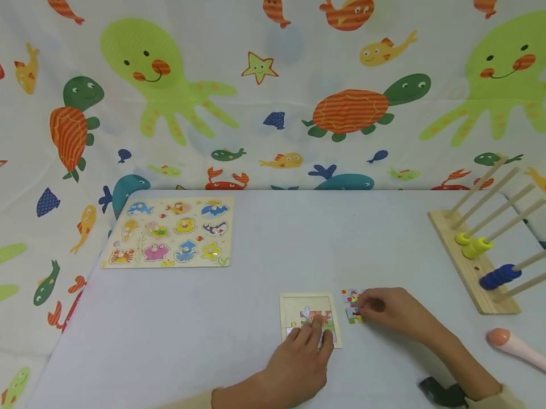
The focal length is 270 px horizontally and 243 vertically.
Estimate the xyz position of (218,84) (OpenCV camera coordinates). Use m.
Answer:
(-0.103, -0.248, 0.492)

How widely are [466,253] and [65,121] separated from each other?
0.87 meters

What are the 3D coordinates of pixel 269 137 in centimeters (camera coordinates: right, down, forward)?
(-1.0, -16.9, 60.1)

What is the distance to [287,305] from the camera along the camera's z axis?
536 mm

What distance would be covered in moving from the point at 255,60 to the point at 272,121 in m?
0.14

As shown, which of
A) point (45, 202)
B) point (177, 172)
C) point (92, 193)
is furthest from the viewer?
point (177, 172)

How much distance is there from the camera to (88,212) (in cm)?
54.1

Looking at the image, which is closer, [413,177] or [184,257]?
[184,257]

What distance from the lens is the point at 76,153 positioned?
0.52 metres

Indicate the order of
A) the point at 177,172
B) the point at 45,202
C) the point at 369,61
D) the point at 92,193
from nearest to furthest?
the point at 45,202
the point at 369,61
the point at 92,193
the point at 177,172

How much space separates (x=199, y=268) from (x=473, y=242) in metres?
0.58

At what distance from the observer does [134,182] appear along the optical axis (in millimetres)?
723

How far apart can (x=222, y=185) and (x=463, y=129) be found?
0.58m

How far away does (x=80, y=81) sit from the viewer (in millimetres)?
480

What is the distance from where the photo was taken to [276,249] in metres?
0.62

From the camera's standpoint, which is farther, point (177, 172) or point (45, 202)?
point (177, 172)

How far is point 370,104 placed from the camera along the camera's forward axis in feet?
1.76

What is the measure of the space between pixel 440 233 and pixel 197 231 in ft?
1.86

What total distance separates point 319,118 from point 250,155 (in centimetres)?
18.9

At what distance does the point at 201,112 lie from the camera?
1.784 feet

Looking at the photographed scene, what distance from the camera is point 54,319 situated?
0.47 m

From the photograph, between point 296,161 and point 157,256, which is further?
point 296,161

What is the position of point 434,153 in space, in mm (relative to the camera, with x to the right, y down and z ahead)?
(374, -132, 644)
